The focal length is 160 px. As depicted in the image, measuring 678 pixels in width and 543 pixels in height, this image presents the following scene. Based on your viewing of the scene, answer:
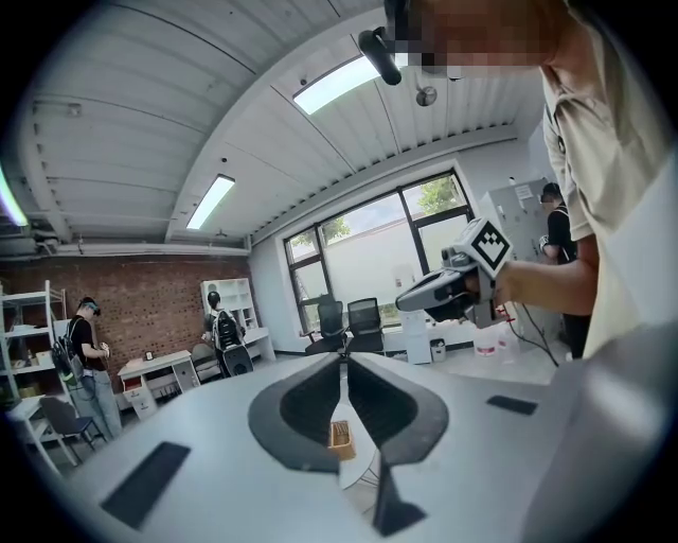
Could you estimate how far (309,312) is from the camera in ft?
11.281

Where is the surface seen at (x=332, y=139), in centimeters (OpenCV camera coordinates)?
(-10.6, -159.6, 157.7)

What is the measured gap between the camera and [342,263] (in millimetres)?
3020

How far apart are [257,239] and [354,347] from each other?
124.10 inches

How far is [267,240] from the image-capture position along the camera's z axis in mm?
3514

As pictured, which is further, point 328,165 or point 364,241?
point 364,241

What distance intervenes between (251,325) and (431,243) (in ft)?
13.088

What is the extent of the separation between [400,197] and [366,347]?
235.4 centimetres

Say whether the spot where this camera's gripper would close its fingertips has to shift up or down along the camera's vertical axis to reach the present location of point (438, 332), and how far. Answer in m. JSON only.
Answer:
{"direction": "down", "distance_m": 0.787}

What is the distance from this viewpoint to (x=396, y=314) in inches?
102.57

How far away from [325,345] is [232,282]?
2.507m

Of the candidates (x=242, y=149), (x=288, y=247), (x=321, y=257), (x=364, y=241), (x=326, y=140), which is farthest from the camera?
(x=288, y=247)

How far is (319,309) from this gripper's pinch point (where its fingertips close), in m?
2.704

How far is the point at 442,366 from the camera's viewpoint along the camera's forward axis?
5.341 feet

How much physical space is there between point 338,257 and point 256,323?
7.986 ft

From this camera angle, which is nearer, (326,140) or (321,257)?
(326,140)

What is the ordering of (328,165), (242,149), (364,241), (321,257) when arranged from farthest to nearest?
(321,257) > (364,241) > (328,165) > (242,149)

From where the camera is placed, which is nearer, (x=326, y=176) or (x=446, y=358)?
(x=446, y=358)

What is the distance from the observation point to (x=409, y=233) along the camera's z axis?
8.062ft

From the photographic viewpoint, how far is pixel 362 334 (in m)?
2.400

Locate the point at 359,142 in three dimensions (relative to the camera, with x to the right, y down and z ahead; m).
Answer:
(0.238, -1.674, 1.707)

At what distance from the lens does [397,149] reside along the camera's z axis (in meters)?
1.914

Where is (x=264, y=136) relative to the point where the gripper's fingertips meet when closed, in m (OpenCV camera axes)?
(-0.812, -1.490, 1.164)

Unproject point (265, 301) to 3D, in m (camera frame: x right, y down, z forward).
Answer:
(-1.826, 0.692, 3.615)

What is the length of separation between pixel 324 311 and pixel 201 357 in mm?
2549

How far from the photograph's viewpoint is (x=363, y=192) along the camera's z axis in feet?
7.918

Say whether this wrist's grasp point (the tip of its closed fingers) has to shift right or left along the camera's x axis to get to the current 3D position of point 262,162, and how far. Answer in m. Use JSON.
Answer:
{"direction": "left", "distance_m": 0.982}
